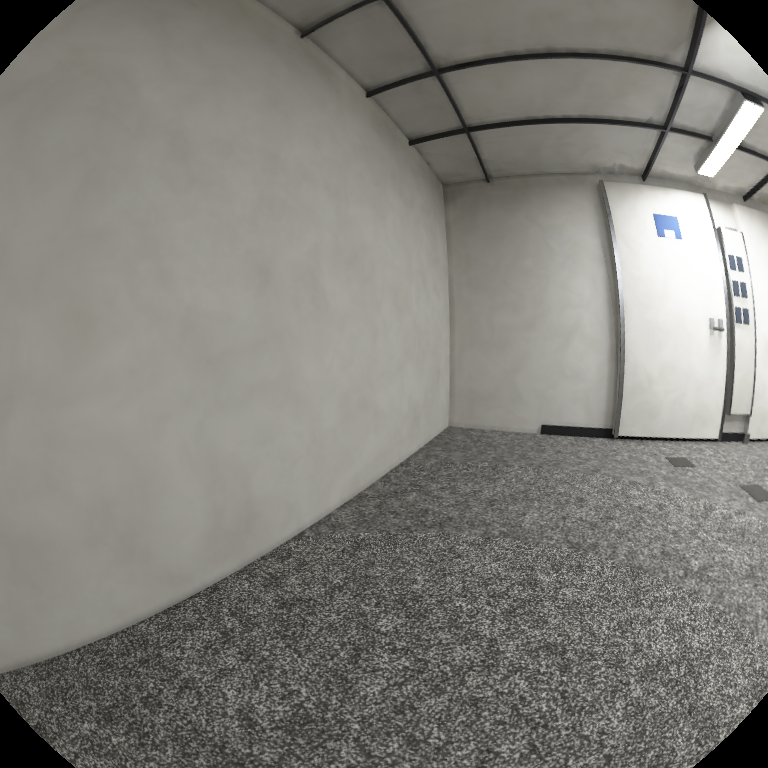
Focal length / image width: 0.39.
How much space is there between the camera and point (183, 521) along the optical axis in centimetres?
80.5

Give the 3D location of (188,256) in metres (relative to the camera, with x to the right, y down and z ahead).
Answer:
(-0.668, -0.436, 0.796)

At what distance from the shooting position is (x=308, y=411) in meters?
1.40

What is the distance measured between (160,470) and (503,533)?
1508 mm

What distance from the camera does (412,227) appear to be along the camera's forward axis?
7.771 ft

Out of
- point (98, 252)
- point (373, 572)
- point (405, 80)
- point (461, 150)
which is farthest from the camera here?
point (461, 150)

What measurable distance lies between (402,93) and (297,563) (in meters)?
3.22

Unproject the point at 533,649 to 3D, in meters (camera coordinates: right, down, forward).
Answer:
(0.468, 0.831, 0.578)

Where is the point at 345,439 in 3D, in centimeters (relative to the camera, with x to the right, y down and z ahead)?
(-22.1, 31.8, 167.3)

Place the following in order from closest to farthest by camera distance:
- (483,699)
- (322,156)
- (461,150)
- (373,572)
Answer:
1. (483,699)
2. (373,572)
3. (322,156)
4. (461,150)

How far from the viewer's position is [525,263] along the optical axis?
9.297ft

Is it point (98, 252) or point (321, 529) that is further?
point (321, 529)

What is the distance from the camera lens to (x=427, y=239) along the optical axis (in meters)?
2.69

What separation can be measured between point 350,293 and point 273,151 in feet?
2.96

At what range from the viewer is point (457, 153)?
7.973 feet

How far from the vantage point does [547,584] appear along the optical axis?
34.08 inches

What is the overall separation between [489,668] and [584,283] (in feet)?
10.86

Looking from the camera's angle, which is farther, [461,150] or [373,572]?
[461,150]

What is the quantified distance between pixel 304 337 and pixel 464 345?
234.9 centimetres

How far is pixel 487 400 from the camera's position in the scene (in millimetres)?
3227

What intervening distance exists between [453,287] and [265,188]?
2625 millimetres

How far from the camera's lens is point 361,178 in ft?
5.40

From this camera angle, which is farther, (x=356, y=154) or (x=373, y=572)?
(x=356, y=154)
